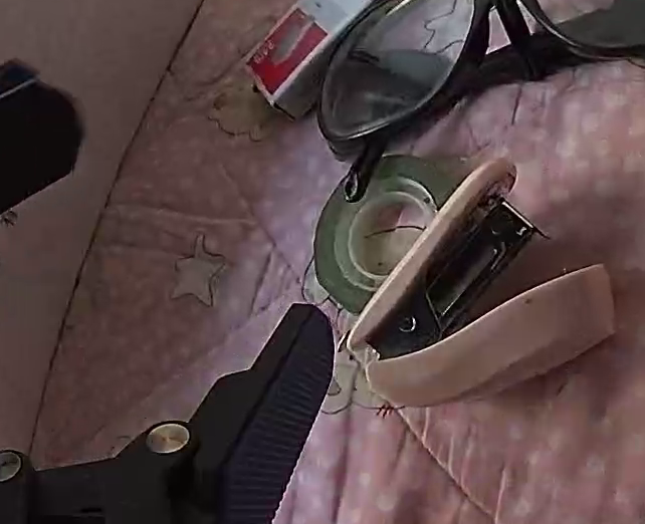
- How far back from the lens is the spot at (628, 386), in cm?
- 12.7 centimetres.
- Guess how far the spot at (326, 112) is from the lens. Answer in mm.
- 193 millimetres.
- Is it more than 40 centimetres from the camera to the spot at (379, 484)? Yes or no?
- No.
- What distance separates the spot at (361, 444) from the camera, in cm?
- 16.6 centimetres.
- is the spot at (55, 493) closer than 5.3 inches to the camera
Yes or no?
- Yes.
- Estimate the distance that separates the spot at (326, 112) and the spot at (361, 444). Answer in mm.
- 101 millimetres.
